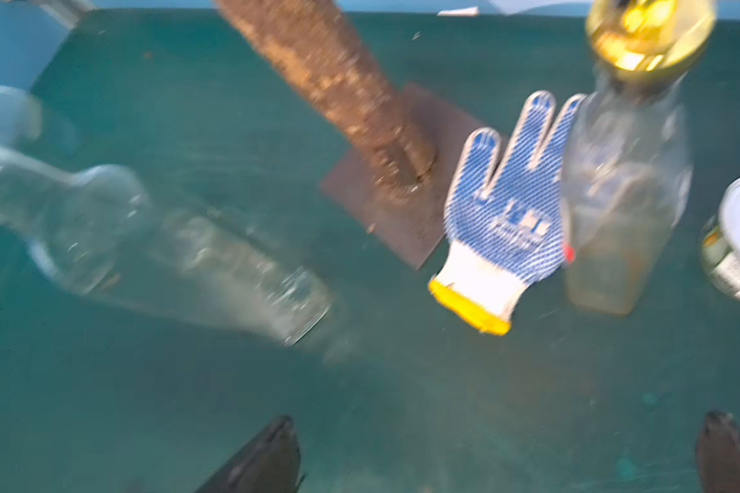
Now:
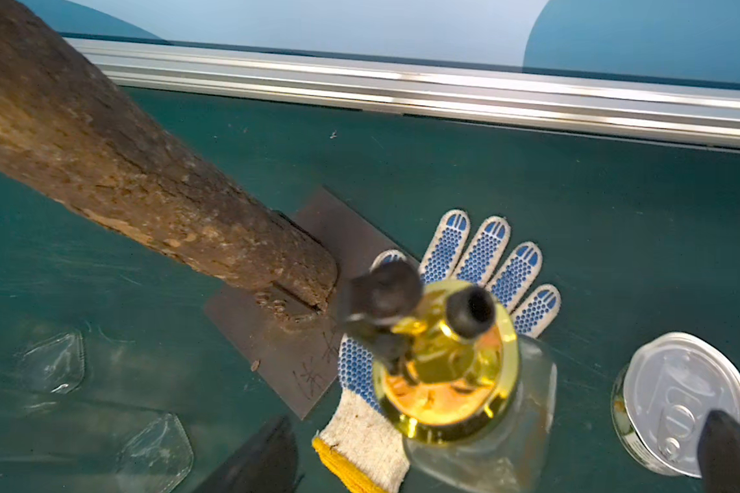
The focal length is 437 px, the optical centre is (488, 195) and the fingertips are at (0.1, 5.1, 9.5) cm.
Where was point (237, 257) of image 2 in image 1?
[369, 106]
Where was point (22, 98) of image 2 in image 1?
out of view
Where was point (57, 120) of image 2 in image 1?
out of view
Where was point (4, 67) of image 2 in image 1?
out of view
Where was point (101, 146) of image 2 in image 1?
out of view
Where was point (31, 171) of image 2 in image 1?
out of view
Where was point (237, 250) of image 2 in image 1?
[369, 99]
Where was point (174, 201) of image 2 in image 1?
[330, 36]
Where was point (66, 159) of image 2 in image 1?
out of view
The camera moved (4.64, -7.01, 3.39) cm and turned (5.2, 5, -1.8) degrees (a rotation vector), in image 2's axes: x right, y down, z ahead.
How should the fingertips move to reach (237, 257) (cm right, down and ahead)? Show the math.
Match in image 1: (369, 106)
Lens distortion: small, but non-square pixels can throw off triangulation
Estimated depth ≈ 27.3 cm
Right of the camera ≈ -15.7 cm
Down from the camera ≈ 3.6 cm
From the fingertips = (right, down, depth) - fingertips = (-15.7, 3.6, 27.3) - (0.1, 5.1, 9.5) = (-15.8, -1.5, 17.8) cm
Between the fingers? no
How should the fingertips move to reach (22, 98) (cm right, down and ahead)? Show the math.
Match in image 1: out of view, so can't triangulate
Estimated depth ≈ 15.3 cm
Right of the camera ≈ -16.4 cm
Down from the camera ≈ -3.1 cm
From the fingertips = (right, down, depth) - fingertips = (-16.4, -3.1, 15.3) - (0.1, 5.1, 9.5) = (-16.5, -8.2, 5.8) cm
Between the fingers? no
